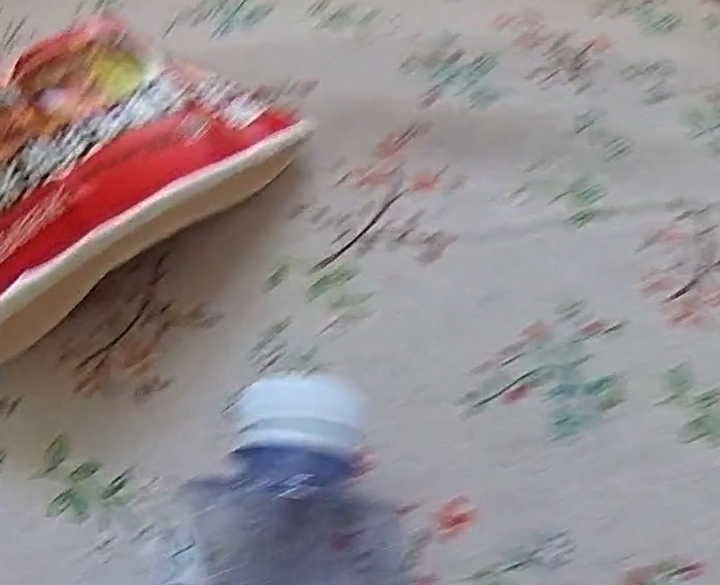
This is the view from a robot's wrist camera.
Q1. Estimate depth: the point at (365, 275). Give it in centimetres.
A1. 20.5 centimetres

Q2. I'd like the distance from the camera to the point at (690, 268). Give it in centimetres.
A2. 20.3 centimetres

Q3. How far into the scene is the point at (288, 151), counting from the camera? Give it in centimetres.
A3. 21.5 centimetres

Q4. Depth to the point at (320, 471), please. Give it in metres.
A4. 0.144 metres

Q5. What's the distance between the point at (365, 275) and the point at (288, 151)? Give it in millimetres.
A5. 52 millimetres

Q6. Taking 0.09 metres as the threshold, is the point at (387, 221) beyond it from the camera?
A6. yes

